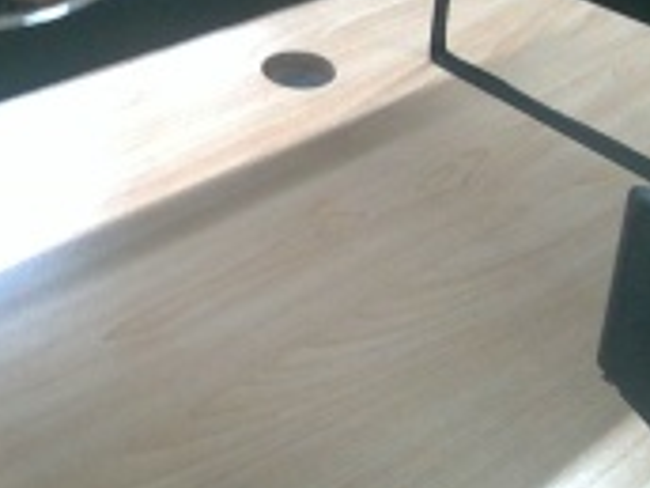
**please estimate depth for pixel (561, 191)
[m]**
I'd say 0.477 meters.

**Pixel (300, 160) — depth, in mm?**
Pixel (300, 160) sits about 475 millimeters away.

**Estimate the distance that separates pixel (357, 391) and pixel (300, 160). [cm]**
That's roughly 16.1 centimeters.

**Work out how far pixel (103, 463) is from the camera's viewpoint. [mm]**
Roughly 316 millimeters.

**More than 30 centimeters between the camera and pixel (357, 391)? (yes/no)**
Yes.

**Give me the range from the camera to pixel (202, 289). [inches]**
Depth: 15.4 inches.

